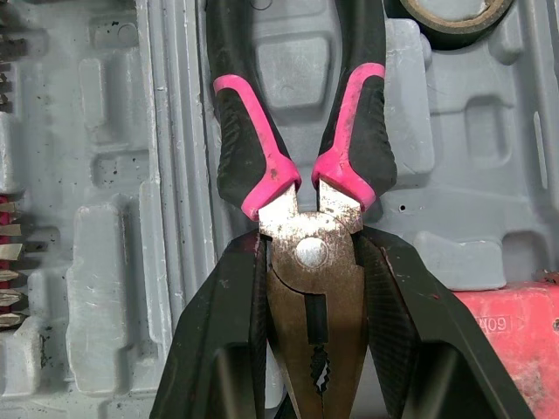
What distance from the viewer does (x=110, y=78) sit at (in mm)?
125

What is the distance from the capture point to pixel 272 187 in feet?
0.286

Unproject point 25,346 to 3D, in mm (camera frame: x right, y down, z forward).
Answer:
(-88, 47, 117)

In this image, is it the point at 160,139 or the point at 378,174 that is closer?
the point at 378,174

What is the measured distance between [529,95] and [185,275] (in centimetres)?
12.9

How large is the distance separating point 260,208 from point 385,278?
35 millimetres

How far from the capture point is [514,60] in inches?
4.58

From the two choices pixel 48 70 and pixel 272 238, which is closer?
pixel 272 238

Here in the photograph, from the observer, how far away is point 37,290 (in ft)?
0.402

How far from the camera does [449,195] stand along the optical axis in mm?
115

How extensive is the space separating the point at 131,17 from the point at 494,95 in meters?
0.133

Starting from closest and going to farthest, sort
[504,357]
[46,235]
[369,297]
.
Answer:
1. [369,297]
2. [504,357]
3. [46,235]

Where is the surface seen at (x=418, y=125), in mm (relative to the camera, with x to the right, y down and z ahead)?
(45, -28, 113)

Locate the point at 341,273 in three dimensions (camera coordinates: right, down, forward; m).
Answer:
(0.015, 0.015, 0.083)

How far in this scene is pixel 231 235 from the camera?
0.114m

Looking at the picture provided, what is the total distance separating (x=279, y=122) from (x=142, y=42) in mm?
52

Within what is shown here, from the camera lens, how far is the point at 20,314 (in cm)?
12.0

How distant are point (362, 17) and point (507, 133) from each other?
6.3cm

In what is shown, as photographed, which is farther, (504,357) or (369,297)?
(504,357)

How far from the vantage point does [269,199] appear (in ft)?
0.288

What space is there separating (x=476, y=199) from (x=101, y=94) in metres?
0.137

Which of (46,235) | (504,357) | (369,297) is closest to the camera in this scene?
(369,297)

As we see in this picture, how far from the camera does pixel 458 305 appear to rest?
6.4cm
